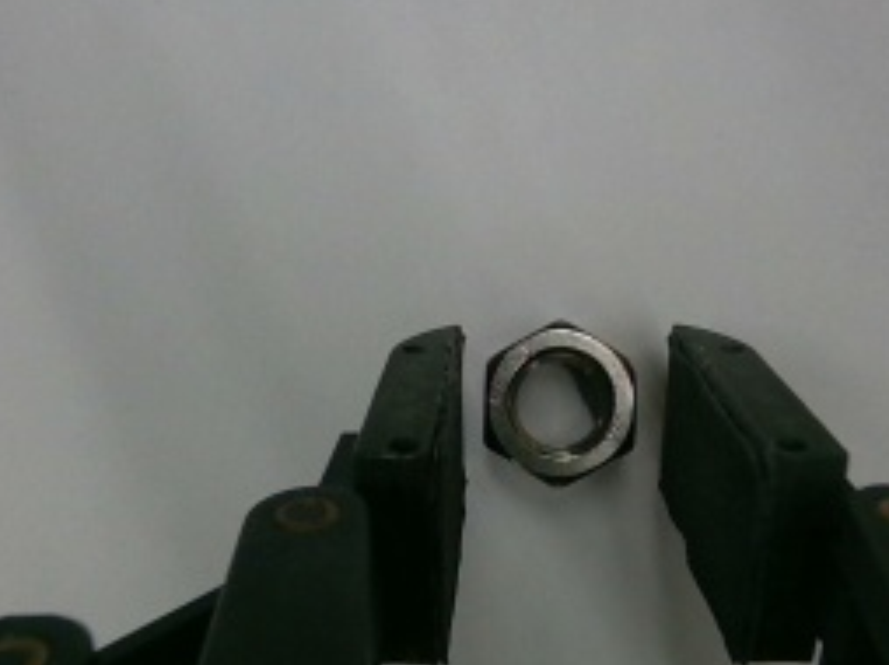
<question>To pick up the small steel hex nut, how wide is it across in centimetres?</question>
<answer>2.3 centimeters</answer>
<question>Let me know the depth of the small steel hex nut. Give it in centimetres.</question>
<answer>11.0 centimeters</answer>
